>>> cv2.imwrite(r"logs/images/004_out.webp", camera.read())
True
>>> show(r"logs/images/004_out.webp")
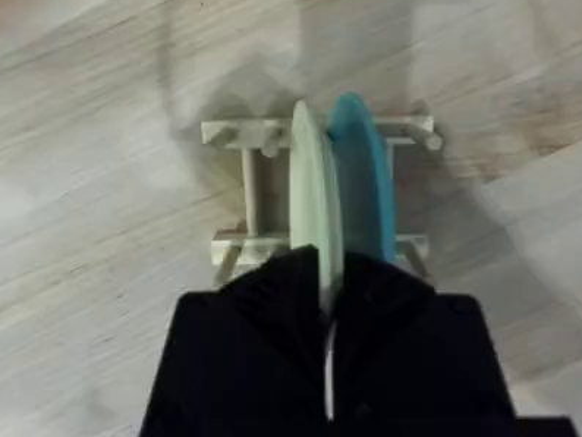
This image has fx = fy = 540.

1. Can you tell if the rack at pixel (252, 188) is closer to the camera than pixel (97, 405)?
Yes.
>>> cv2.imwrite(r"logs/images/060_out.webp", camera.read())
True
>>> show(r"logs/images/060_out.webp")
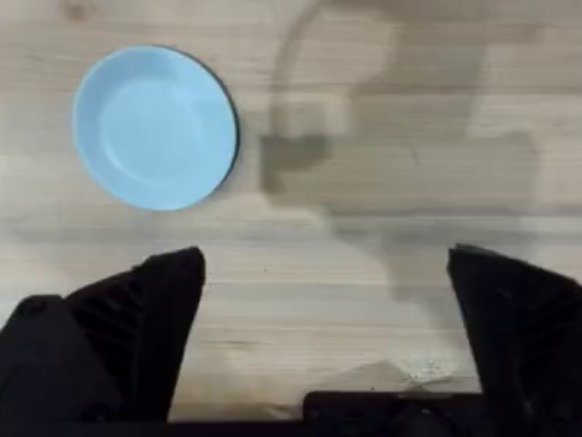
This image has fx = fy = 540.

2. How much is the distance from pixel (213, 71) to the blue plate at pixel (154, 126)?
Roughly 0.06 metres in a straight line.
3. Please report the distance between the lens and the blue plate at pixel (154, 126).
I'd say 0.39 metres.
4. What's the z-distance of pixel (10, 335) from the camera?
About 0.14 metres.
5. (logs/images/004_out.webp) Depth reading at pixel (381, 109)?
0.30 metres.
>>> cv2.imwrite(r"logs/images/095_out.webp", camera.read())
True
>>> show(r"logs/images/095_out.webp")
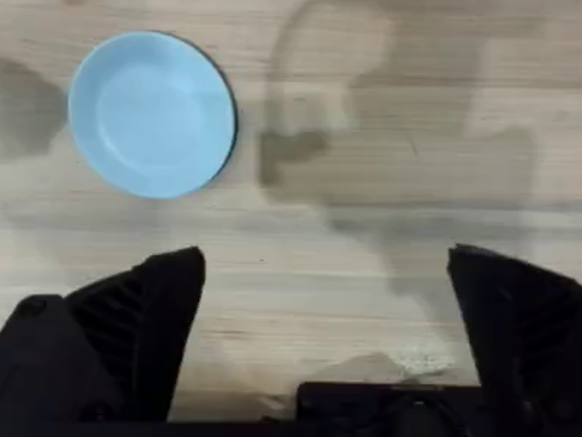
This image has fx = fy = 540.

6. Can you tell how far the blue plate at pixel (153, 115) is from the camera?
About 0.38 metres from the camera.
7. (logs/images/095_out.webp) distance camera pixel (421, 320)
That's 0.42 metres.
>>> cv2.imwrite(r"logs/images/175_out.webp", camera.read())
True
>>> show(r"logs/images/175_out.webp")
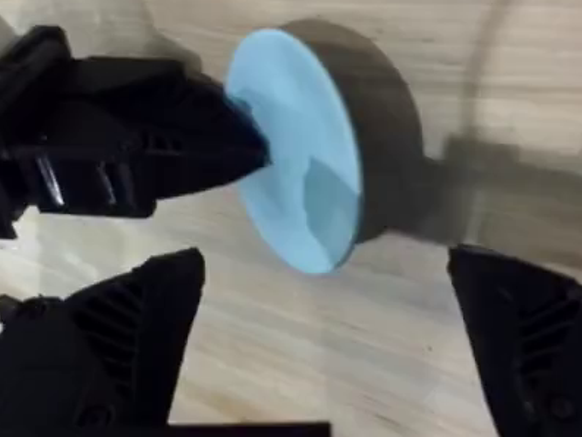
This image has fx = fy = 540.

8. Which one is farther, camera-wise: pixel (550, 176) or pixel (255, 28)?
I think pixel (255, 28).
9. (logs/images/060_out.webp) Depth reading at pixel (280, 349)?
Its depth is about 0.44 metres.
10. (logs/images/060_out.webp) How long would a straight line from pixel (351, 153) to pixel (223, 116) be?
Close to 0.09 metres.
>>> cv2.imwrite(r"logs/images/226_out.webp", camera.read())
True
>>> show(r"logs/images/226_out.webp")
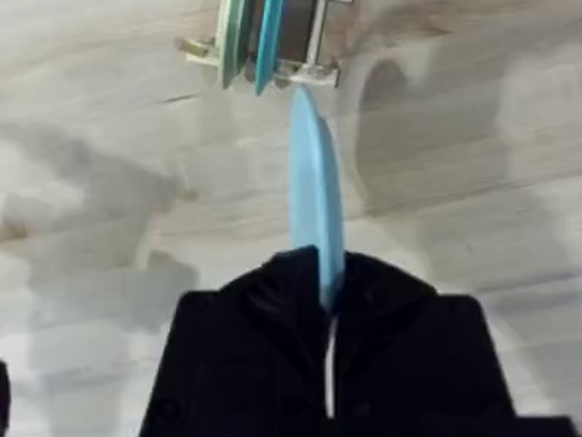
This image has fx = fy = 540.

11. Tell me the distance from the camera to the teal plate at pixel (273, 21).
Approximately 0.34 metres.
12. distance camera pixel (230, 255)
Its depth is about 0.49 metres.
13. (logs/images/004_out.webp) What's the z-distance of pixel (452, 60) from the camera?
0.29 metres from the camera.
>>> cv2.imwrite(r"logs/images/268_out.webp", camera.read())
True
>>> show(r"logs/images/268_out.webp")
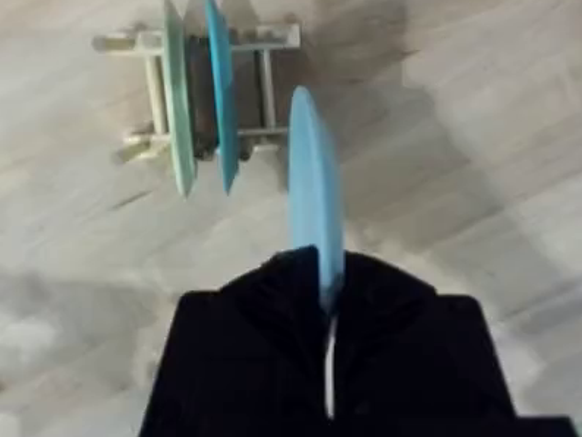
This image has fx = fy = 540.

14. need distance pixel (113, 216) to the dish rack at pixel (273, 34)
Around 0.18 metres, point to point.
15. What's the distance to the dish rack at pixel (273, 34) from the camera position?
Roughly 0.36 metres from the viewpoint.
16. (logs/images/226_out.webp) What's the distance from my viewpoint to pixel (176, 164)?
I'd estimate 0.49 metres.
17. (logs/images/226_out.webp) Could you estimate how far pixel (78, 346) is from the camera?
The depth is 0.54 metres.
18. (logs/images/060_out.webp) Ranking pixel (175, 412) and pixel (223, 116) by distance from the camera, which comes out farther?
Pixel (175, 412) is further.
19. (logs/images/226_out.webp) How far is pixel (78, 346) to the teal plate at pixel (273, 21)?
They're about 0.37 metres apart.
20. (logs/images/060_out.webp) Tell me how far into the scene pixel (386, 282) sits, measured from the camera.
Roughly 0.41 metres.
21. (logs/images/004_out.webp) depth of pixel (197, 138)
About 0.31 metres.
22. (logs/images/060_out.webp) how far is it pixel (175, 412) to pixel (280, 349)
My estimate is 0.11 metres.
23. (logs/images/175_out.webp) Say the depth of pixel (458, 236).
It's 0.24 metres away.
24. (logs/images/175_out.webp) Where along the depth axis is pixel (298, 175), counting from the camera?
Its depth is about 0.25 metres.
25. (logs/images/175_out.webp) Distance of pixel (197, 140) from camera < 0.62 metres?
Yes.
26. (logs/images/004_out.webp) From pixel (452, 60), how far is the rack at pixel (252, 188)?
0.13 metres
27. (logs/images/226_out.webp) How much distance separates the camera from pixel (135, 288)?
Pixel (135, 288) sits about 0.52 metres away.
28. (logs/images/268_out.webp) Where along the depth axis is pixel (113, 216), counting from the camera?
0.41 metres, roughly.
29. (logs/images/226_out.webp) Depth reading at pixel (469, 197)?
The depth is 0.45 metres.
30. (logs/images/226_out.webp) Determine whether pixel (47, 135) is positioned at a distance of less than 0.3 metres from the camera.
No.
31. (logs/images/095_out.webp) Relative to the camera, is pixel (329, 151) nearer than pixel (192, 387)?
Yes.
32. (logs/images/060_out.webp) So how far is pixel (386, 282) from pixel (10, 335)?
Straight line: 0.31 metres.
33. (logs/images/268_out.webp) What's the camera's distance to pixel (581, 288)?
Approximately 0.42 metres.
